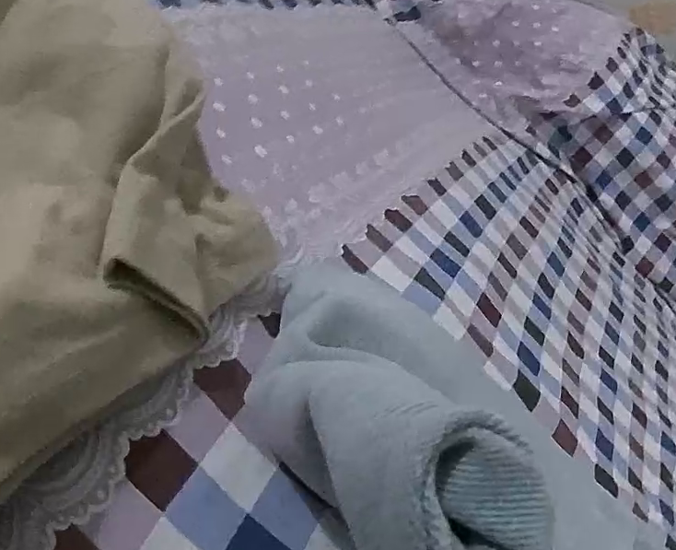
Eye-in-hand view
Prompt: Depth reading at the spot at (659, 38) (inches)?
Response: 42.7in, roughly.

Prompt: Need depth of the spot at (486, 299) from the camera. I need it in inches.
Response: Somewhere near 17.1in.

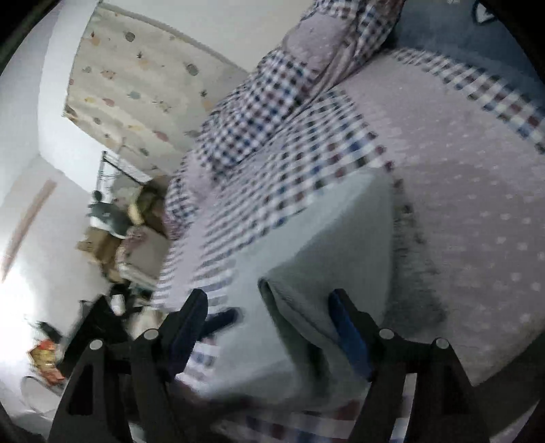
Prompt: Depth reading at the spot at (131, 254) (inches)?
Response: 53.8in, roughly.

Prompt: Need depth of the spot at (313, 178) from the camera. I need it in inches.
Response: Somewhere near 17.7in.

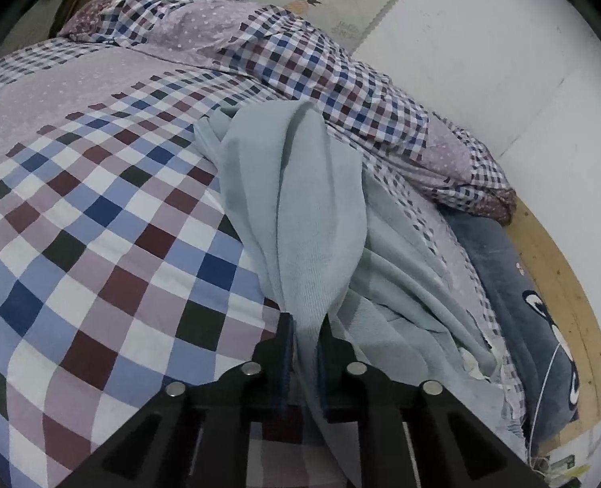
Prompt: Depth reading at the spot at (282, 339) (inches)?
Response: 3.7in, roughly.

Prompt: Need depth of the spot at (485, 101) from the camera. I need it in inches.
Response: Somewhere near 35.2in.

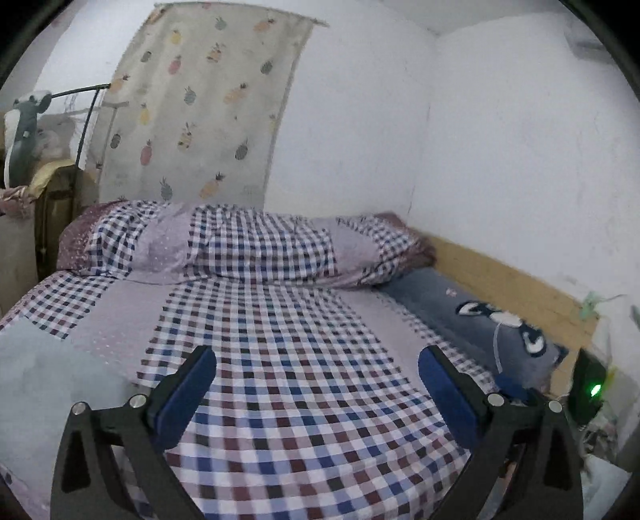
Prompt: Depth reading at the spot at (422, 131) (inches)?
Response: 60.9in, roughly.

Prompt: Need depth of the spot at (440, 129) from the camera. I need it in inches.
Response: Somewhere near 56.6in.

